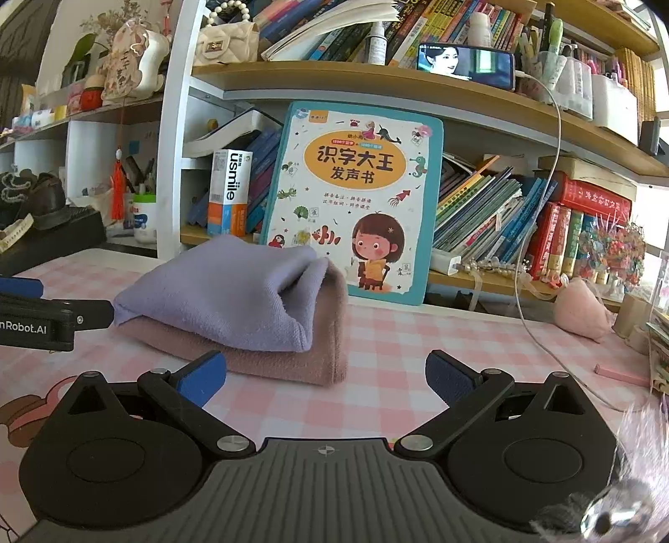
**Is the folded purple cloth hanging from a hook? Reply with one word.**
No

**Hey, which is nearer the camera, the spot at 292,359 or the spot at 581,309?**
the spot at 292,359

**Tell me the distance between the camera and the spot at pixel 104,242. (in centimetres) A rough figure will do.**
roughly 55 centimetres

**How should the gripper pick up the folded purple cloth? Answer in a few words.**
Pinch a raised fold gently

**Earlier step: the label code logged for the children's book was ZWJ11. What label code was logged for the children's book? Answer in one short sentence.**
The label code logged was ZWJ11.

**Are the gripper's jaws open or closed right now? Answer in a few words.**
The jaws are open

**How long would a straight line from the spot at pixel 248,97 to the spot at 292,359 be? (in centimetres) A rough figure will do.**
roughly 51 centimetres

